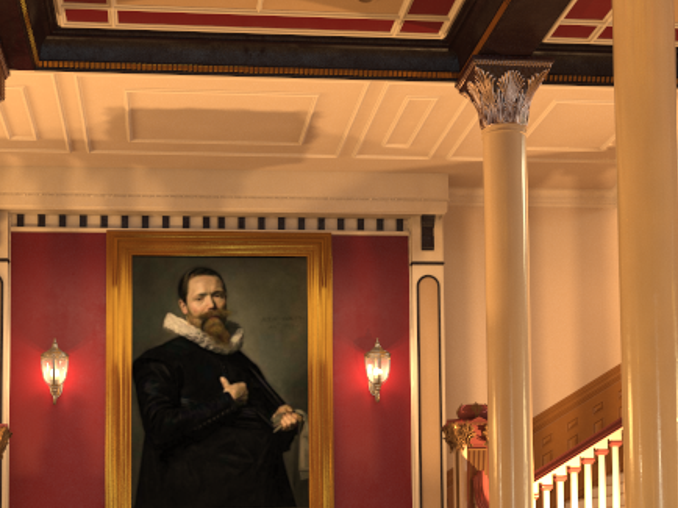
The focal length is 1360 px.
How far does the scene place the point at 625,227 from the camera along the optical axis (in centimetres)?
775

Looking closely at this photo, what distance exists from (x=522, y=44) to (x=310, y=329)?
18.2 ft

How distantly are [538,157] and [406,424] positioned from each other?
3.29 metres

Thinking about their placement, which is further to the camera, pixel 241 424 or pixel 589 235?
pixel 589 235

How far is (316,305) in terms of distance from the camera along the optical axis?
1556 cm

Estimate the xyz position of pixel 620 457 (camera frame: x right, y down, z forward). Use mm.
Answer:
(3390, 2401, 15904)

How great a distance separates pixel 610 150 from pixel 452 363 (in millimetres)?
2994

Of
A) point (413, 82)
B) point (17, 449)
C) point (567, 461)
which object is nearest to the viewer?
point (567, 461)

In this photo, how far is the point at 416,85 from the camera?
12.9m

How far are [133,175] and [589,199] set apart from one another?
5434mm

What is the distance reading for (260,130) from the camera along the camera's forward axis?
14.1 meters

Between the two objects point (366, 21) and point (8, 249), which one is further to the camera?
point (8, 249)

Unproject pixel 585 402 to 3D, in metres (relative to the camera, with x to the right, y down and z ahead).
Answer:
(2.96, 1.76, 16.03)

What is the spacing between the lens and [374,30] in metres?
11.3

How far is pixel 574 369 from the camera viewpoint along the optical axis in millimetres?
16087

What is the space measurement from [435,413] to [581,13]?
5730 millimetres

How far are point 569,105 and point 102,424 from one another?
6030 mm

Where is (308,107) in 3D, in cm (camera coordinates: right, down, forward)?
(-30, -138, 1346)

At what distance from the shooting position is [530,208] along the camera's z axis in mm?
16458

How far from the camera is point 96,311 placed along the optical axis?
602 inches

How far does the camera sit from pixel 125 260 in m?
15.4

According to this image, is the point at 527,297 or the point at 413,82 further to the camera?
the point at 413,82

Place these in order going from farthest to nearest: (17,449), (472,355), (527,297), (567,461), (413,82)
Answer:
1. (472,355)
2. (17,449)
3. (413,82)
4. (567,461)
5. (527,297)
